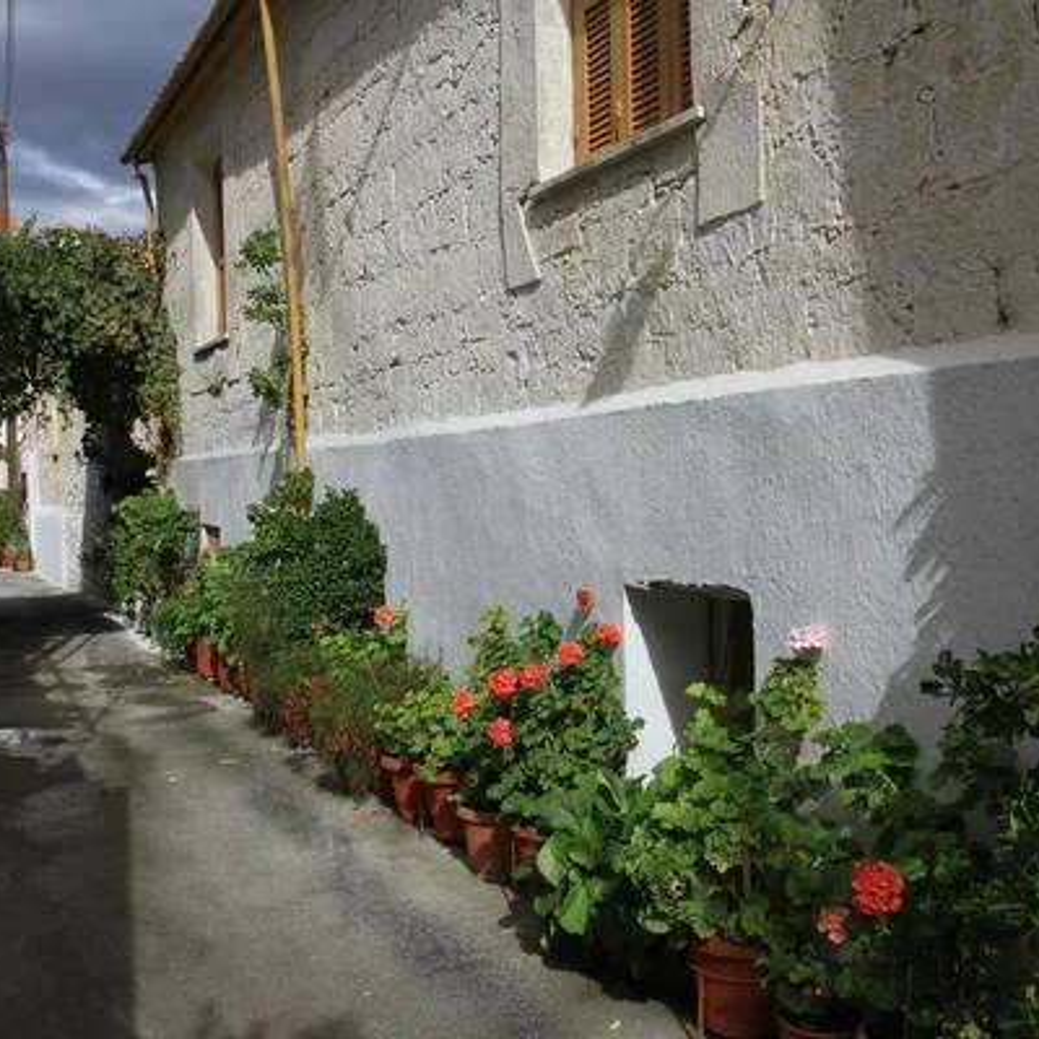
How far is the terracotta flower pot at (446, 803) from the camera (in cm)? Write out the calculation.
Opposite edges: (441, 772), (449, 844)
True size ≈ 33.2 cm
Apparent size = √((449 - 441)² + (844 - 772)²) = 72 px
Focal length ≈ 1210 px
Depth = focal length × true size / apparent size = 1210 × 33.2 / 72 = 557.9 cm
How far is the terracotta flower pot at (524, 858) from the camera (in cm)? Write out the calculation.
Opposite edges: (527, 824), (527, 881)
True size ≈ 22.1 cm
Apparent size = 881 - 824 = 57 px
Depth = focal length × true size / apparent size = 1210 × 22.1 / 57 = 469.1 cm
